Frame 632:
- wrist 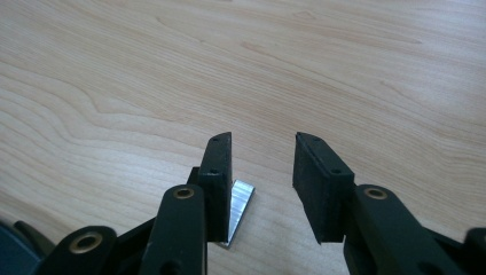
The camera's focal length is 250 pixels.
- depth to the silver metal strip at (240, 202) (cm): 14
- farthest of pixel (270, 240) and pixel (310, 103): pixel (310, 103)
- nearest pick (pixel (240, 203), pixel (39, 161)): pixel (240, 203)
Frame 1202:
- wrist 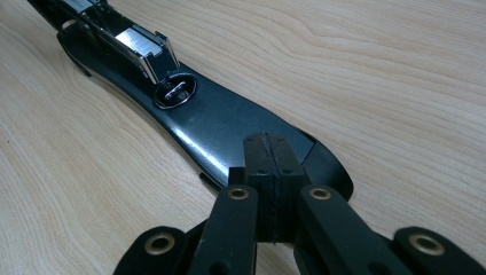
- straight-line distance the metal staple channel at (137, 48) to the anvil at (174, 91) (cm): 3
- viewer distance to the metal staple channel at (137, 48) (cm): 13
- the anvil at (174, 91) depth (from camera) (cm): 15
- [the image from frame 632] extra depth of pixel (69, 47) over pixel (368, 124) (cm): 5
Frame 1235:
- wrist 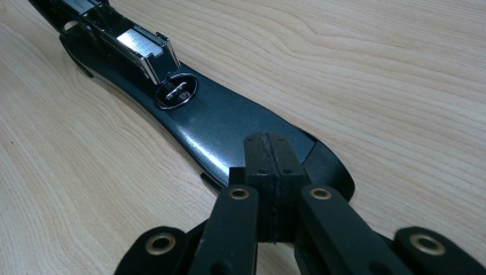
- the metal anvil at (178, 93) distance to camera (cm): 15
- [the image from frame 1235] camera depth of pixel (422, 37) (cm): 17
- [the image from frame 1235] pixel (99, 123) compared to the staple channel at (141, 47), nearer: staple channel at (141, 47)
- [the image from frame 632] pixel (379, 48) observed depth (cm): 21
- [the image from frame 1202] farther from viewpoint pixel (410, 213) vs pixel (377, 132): pixel (377, 132)
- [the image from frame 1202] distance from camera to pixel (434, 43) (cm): 16
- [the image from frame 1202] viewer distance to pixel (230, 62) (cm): 18
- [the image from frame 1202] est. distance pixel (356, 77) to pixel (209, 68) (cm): 10
